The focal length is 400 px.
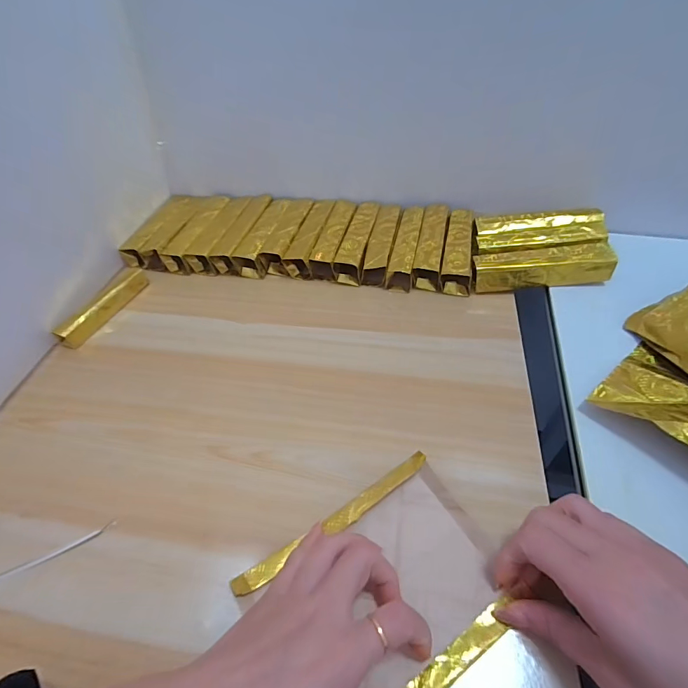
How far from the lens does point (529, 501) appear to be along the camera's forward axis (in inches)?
10.82

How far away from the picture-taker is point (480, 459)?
1.014 feet

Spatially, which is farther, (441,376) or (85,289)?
(85,289)

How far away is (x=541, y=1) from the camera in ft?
2.373

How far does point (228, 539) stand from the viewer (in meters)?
0.272

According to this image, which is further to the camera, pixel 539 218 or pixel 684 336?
pixel 539 218

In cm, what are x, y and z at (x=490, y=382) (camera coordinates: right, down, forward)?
(13.1, 3.4, 35.6)

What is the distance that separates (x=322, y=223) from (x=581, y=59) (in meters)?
0.649

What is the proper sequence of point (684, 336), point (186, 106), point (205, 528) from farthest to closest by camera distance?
point (186, 106) → point (684, 336) → point (205, 528)

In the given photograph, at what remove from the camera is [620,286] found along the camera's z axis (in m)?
0.411

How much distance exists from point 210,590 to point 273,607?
0.184 ft

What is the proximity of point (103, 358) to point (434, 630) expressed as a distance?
0.370 meters

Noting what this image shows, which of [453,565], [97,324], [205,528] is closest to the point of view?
[453,565]

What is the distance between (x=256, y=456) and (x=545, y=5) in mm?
925

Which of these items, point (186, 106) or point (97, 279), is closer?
point (97, 279)

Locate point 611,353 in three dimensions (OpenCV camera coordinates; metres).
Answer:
(0.235, 0.008, 0.348)

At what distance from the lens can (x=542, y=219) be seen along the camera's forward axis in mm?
444

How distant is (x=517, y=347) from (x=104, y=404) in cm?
38.2

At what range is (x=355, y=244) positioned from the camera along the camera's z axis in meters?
0.447

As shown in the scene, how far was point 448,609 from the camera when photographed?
0.776 ft

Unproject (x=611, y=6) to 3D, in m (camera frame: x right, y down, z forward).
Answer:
(0.447, -0.563, 0.662)

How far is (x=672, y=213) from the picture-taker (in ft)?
2.304

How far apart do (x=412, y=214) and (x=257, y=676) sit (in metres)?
0.453
